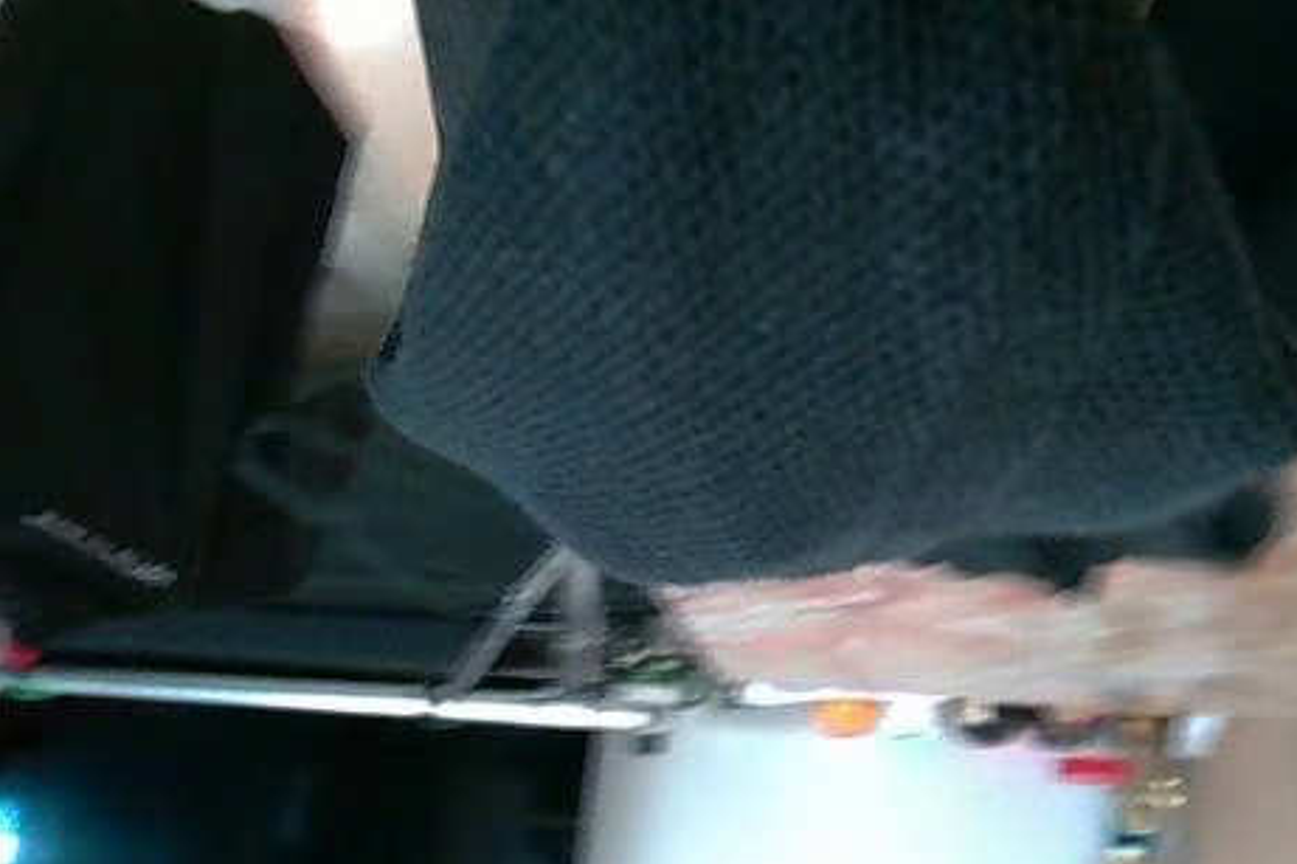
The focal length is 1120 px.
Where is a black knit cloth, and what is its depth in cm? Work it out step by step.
Pixel: (837, 260)
Edges: (423, 244), (1239, 244)
Apparent size = 1239 - 423 = 816 px
Actual size ≈ 6.2 cm
Distance from the camera = focal length × actual size / apparent size = 1120 × 6.2 / 816 = 8.5 cm
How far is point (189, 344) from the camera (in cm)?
100.2
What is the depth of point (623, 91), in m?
0.075
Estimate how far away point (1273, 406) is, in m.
0.091
